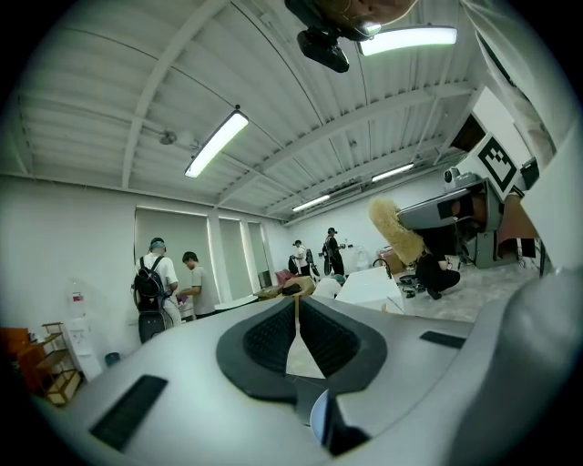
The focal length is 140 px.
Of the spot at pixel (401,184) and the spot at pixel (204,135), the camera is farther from the spot at pixel (401,184).
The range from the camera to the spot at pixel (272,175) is 2.74 meters.
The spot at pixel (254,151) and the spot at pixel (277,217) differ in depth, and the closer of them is the spot at pixel (254,151).
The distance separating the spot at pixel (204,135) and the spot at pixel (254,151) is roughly 0.79 meters.
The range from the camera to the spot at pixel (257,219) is 4.26 meters.
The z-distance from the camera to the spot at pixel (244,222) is 3.75 meters.
